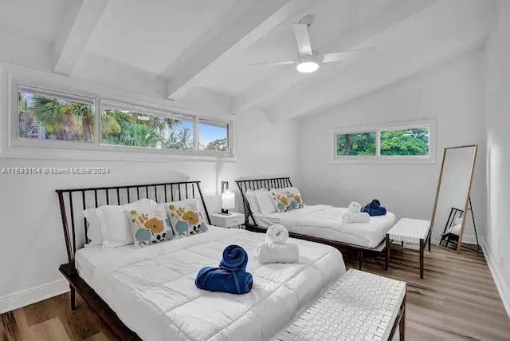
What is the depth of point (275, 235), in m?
2.309
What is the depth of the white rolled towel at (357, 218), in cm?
360.0
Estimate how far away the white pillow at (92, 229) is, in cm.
269.1
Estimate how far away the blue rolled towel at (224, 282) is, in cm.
169.2
